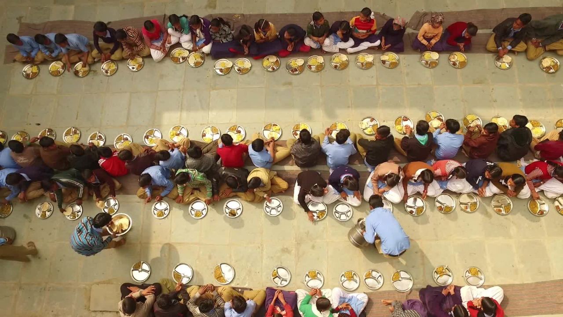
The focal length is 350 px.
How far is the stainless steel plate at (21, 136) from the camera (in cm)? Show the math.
Endpoints: (11, 137), (29, 137)
Real size ~ 39.5 cm
Size in pixels = 29 - 11 = 18 px
Depth = focal length * real size / size in pixels = 350 * 39.5 / 18 = 768.1 cm
